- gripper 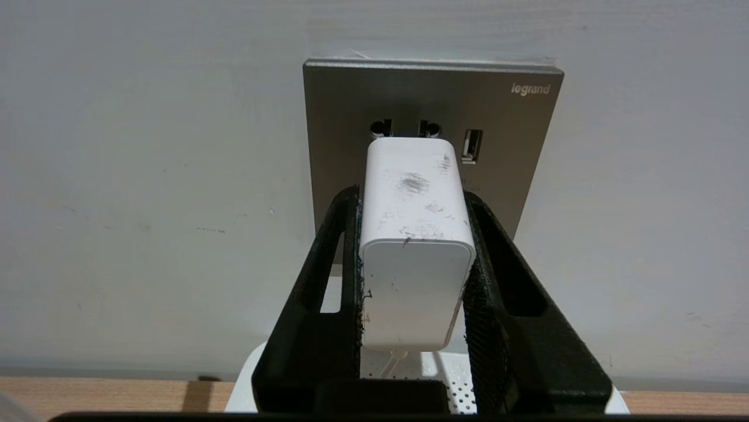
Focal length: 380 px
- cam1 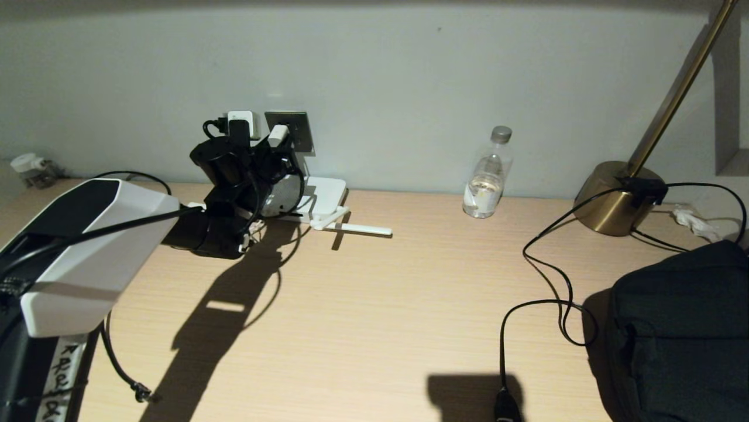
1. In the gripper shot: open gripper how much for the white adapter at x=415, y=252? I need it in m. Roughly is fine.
0.03
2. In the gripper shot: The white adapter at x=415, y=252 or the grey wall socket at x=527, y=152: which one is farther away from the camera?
grey wall socket
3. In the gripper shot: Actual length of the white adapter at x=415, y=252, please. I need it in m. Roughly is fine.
0.07
